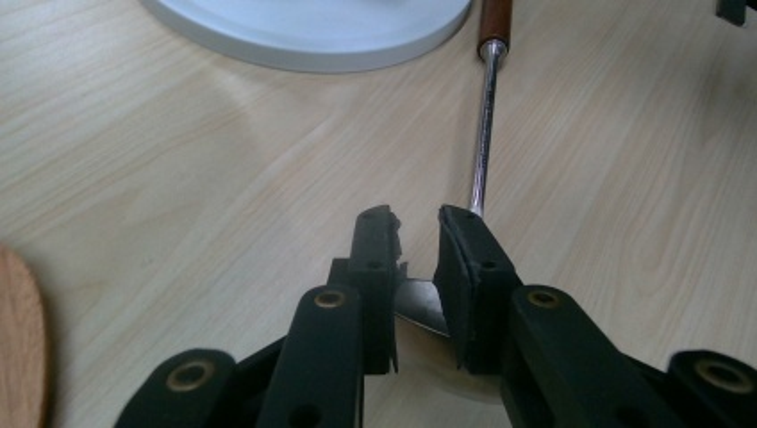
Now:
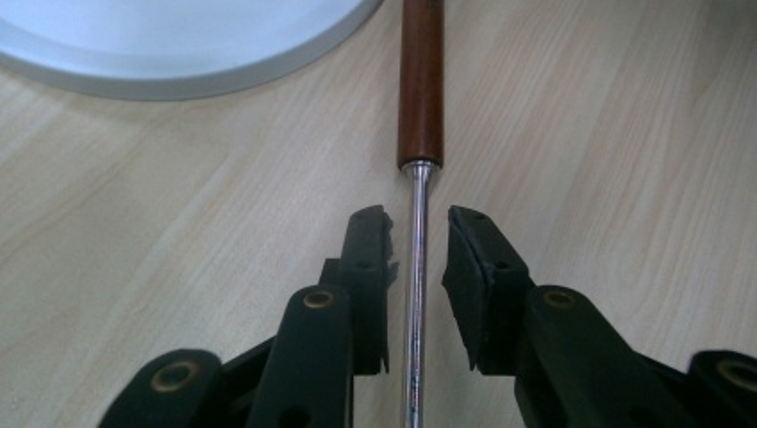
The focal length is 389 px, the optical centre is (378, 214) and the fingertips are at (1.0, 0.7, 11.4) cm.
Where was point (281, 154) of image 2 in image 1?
[370, 122]
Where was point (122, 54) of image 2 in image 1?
[265, 30]
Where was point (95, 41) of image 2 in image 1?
[248, 17]
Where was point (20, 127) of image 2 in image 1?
[178, 70]
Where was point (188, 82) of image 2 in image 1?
[310, 57]
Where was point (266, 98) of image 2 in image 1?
[364, 82]
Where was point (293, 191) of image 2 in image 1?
[377, 150]
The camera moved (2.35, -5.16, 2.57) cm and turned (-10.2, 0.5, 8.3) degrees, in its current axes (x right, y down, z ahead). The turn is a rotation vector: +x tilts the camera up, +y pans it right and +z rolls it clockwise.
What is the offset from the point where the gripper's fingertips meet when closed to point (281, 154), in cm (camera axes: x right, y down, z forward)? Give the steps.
Match in image 1: (370, 122)
Lens distortion: small
Without the rotation = (370, 122) rotated by (10.2, -0.5, -8.3) degrees = (347, 48)
Parallax in y = 48 - 154 = -106 px
Pixels from centre = 48 - 214 = -166 px
Depth = (focal length * move down - pixels from centre * move ahead) / parallax = (389 * (-5.16) - (-166) * 2.57) / (-106) = (-2007.24 - (-426.62)) / (-106) = -1580.62 / (-106) = 14.9 cm
Right of the camera = (x - centre x) * depth / focal length = (281 - 378) * 14.9 / 389 = -3.7 cm
Down from the camera = (y - centre y) * depth / focal length = (154 - 214) * 14.9 / 389 = -2.3 cm
Offset = (right, down, depth) - fingertips = (-3.7, -2.3, 14.9) - (1.0, 0.7, 11.4) = (-4.7, -3.0, 3.5) cm
Would closing now pinch that exact spot? no
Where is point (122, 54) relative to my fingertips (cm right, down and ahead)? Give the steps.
Match in image 1: (265, 30)
Lens distortion: small
Without the rotation = (265, 30) rotated by (10.2, -0.5, -8.3) degrees = (216, -42)
Parallax in y = -42 - 54 = -96 px
Pixels from centre = -42 - 214 = -256 px
Depth = (focal length * move down - pixels from centre * move ahead) / parallax = (389 * (-5.16) - (-256) * 2.57) / (-96) = (-2007.24 - (-657.92)) / (-96) = -1349.32 / (-96) = 14.1 cm
Right of the camera ~ -9.4 cm
Down from the camera ~ -5.9 cm
Offset = (right, down, depth) - fingertips = (-9.4, -5.9, 14.1) - (1.0, 0.7, 11.4) = (-10.4, -6.6, 2.7) cm
Would closing now pinch that exact spot? no
